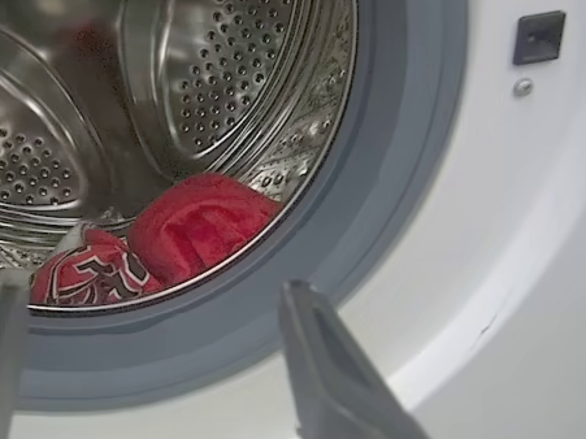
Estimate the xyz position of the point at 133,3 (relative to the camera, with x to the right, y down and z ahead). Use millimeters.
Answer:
(-157, -212, 629)

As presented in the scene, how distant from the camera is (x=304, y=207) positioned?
1.326 ft

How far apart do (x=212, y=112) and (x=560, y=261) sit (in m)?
0.42

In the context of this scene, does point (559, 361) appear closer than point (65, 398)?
No

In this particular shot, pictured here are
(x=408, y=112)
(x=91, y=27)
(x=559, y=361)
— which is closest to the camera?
(x=408, y=112)

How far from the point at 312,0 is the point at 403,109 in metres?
0.41

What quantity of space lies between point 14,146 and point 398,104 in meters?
0.47

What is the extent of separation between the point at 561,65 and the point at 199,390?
25.2 cm

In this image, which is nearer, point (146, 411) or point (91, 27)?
point (146, 411)

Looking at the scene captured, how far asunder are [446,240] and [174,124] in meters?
0.40

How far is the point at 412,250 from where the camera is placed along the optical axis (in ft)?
1.21

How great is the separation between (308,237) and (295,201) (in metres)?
0.04

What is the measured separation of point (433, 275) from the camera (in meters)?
0.38

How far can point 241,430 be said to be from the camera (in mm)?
393

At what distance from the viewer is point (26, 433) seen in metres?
0.34

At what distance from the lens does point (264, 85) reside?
0.71 m

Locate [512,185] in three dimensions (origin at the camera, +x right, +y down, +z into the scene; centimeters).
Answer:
(11.3, -1.7, 36.8)

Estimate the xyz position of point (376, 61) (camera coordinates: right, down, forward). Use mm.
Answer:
(39, -78, 342)

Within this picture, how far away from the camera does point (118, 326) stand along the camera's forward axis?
15.43 inches

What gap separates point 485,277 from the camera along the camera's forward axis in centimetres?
38.5

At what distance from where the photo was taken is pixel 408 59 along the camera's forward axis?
315 millimetres

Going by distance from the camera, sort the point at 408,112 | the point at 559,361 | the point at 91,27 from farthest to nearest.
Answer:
the point at 91,27
the point at 559,361
the point at 408,112

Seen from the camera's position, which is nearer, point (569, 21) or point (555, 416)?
point (569, 21)
